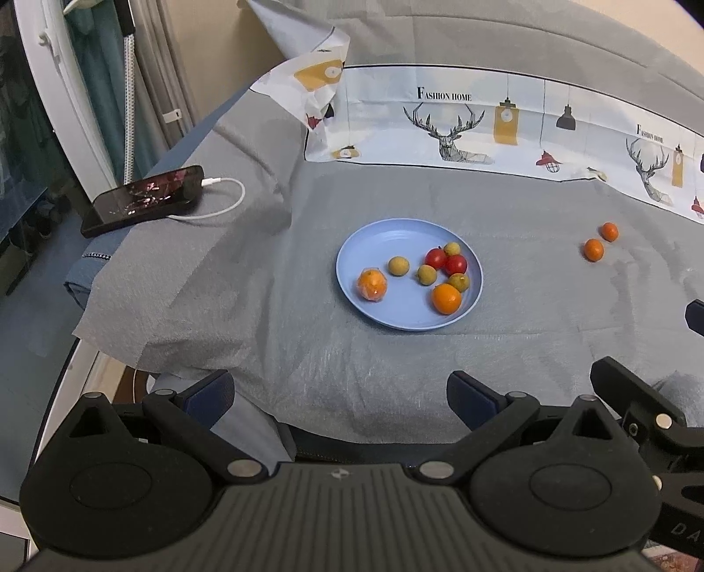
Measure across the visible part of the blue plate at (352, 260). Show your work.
Physical span ≈ 19.5 cm
Edges: (335, 275), (483, 275)
Span in pixels = 483 − 335 = 148 px
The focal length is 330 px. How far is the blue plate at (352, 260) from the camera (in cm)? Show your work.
Depth = focal length × physical span ÷ span in pixels = 330 × 19.5 ÷ 148 = 43.5 cm
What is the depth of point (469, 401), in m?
0.119
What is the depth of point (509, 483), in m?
0.048
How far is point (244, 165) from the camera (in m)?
0.397
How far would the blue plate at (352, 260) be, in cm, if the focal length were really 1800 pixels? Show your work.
Depth = focal length × physical span ÷ span in pixels = 1800 × 19.5 ÷ 148 = 237.2 cm
